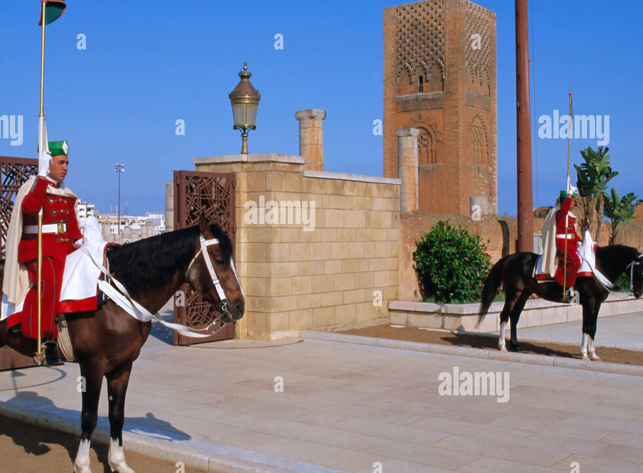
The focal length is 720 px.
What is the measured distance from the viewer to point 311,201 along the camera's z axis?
12745mm

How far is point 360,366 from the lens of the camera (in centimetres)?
998

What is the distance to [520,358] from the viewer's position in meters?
10.4

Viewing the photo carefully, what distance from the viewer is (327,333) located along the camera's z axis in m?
12.4

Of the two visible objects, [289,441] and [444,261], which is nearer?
[289,441]

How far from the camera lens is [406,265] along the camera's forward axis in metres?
15.4

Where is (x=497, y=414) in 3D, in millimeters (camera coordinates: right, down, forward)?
(1787, 1809, 7395)

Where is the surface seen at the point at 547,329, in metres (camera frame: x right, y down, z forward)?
(4.58, 1.88, 14.78)

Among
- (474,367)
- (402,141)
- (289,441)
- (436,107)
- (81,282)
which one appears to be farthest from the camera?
(436,107)

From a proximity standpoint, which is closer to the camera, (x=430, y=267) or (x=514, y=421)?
(x=514, y=421)

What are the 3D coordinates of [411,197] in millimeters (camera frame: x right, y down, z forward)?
(3447, -1486, 27939)

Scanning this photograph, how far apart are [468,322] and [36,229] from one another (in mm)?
10087

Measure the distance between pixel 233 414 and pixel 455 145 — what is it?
38031 millimetres

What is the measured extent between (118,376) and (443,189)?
3975cm

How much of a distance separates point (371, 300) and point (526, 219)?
15.2 ft

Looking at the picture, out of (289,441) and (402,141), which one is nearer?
(289,441)

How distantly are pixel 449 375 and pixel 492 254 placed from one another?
8996 mm

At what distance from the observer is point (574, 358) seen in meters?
10.4

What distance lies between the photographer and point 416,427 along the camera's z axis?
22.2 ft

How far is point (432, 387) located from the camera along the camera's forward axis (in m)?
8.69

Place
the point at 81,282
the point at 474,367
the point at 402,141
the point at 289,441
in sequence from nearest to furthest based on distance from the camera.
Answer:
1. the point at 81,282
2. the point at 289,441
3. the point at 474,367
4. the point at 402,141

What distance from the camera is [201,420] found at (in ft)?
22.5

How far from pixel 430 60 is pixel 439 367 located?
121 feet
